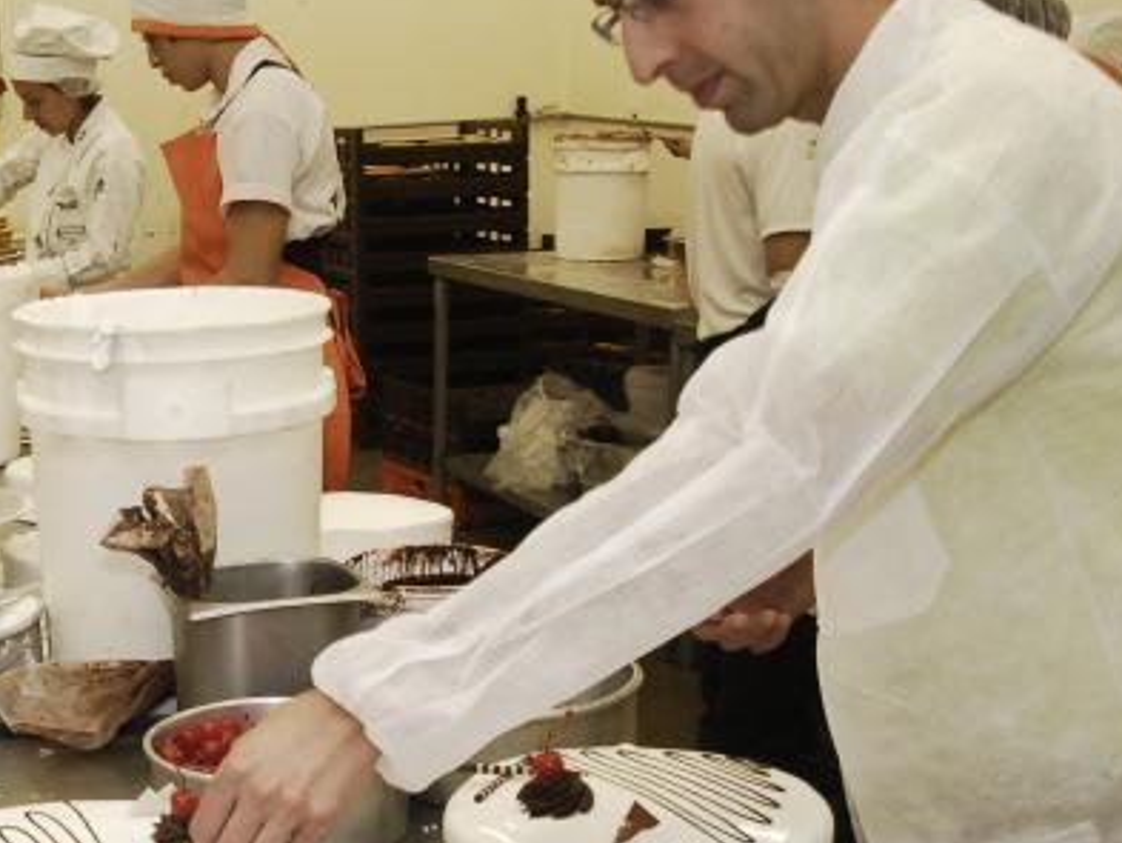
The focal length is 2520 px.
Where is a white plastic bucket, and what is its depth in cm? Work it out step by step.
Location: (161, 427)
Edges: (55, 658), (255, 290)
Apparent size = sqrt((255 - 55)^2 + (658 - 290)^2) = 419 px
Physical size ≈ 35.0 cm
Distance = focal length * physical size / apparent size = 2520 * 35.0 / 419 = 210.5 cm
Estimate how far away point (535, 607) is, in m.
1.575
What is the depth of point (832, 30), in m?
1.752
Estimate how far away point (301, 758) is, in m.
1.582
